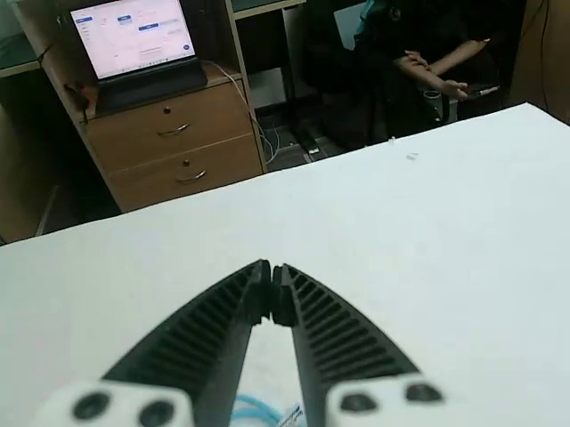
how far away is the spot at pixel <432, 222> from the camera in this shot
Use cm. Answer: 53.2 cm
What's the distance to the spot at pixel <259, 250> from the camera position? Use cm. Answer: 54.9 cm
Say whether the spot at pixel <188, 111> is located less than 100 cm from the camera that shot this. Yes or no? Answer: no
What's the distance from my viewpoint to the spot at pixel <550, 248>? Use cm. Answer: 46.8 cm
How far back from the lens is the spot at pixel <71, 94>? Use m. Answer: 1.431 m
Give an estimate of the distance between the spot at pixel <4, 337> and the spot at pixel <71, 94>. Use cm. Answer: 117.2 cm
